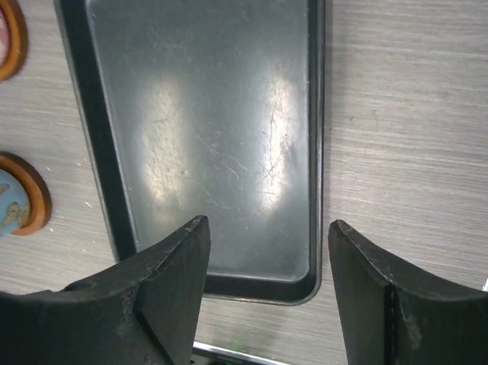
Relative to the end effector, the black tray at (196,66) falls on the left.
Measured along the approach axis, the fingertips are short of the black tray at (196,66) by 21 cm.
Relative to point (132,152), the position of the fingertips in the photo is lower.
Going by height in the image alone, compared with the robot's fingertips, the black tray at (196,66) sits higher.
